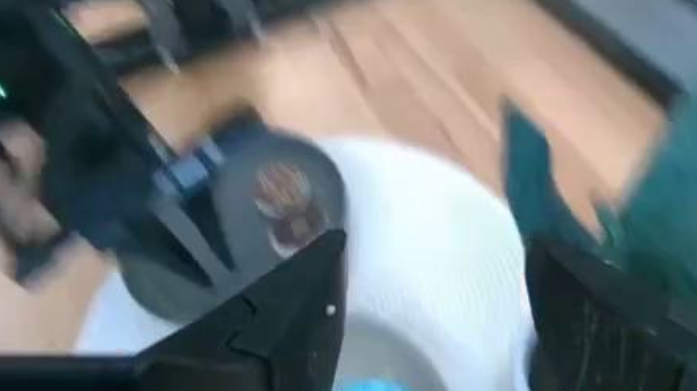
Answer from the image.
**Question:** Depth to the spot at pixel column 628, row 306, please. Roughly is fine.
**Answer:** Approx. 7 cm.

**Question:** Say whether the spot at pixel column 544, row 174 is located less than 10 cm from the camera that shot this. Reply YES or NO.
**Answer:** NO.

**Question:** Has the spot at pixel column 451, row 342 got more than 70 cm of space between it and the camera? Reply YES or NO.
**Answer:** NO.

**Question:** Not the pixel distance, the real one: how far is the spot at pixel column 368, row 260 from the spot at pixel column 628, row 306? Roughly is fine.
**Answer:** Approx. 35 cm.

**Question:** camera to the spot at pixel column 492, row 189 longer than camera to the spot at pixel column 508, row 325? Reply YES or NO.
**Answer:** YES.

